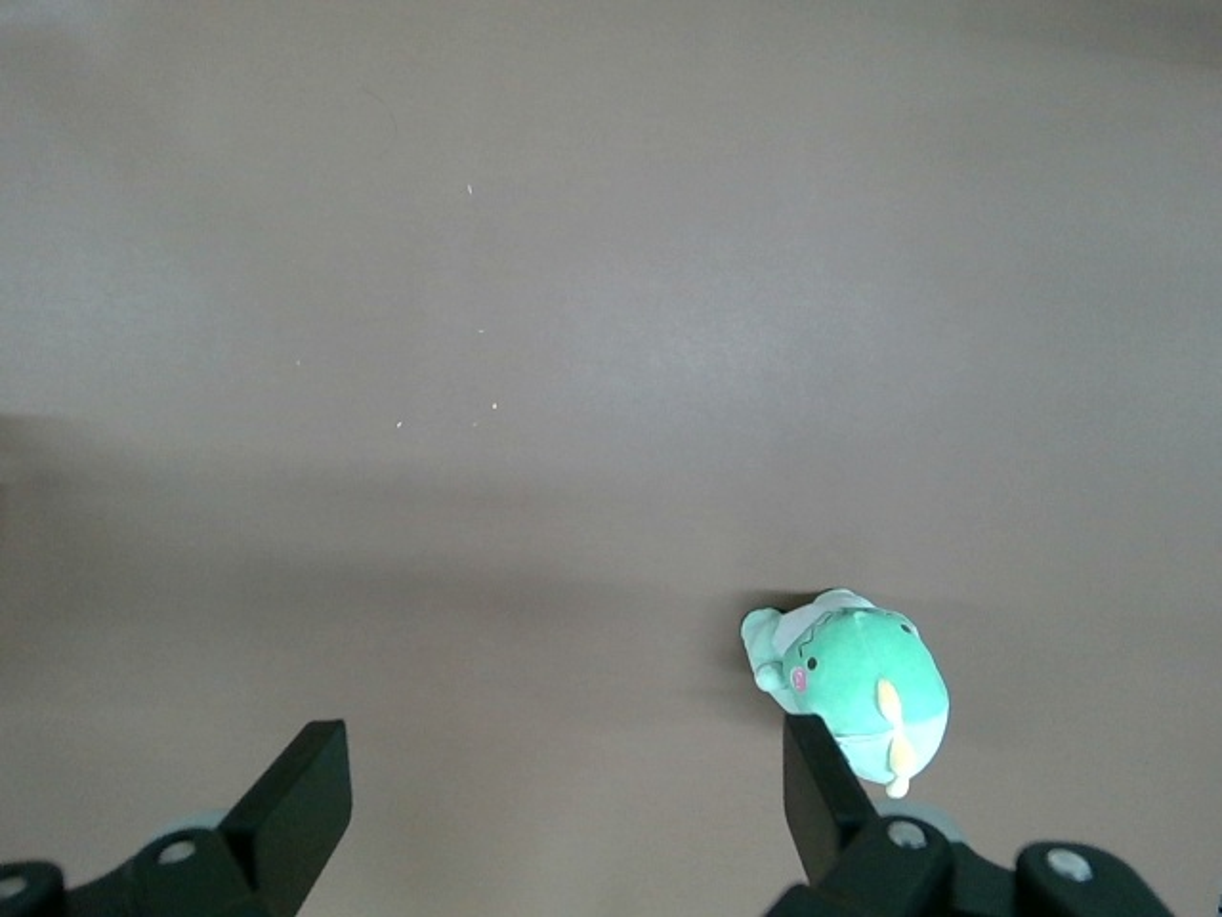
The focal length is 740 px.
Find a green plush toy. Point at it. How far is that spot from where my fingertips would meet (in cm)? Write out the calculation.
Where the fingertips would meet: pixel (566, 730), depth ≈ 16.4 cm
Green plush toy: pixel (846, 660), depth ≈ 47.5 cm
Ahead = object depth - fingertip depth = 47.5 - 16.4 = 31.1 cm
Right of the fingertips ≈ 16.0 cm
Down from the fingertips ≈ 6.8 cm
Straight-line distance = √(ahead² + right² + down²) = √(31.1² + 16.0² + 6.8²) = 35.6 cm
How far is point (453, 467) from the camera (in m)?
0.627
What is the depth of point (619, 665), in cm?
64.5
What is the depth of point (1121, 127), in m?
0.613
